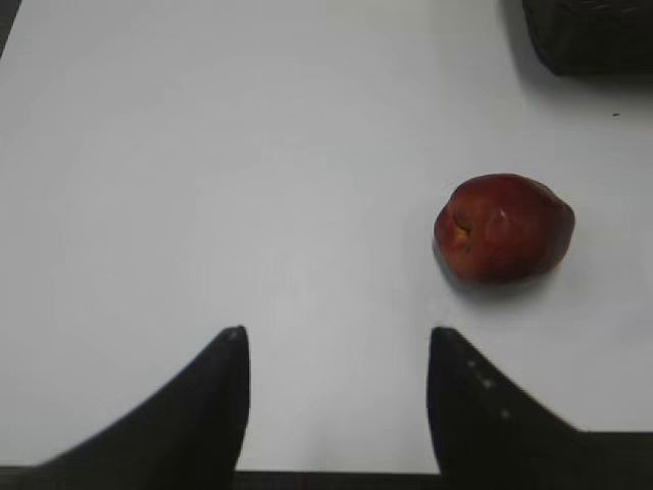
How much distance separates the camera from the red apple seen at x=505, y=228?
294 mm

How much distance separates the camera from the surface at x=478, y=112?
405 mm

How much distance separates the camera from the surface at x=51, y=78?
422 mm

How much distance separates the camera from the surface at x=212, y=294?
347 mm

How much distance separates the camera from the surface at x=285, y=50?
431 mm

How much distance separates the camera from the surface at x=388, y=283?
349 mm

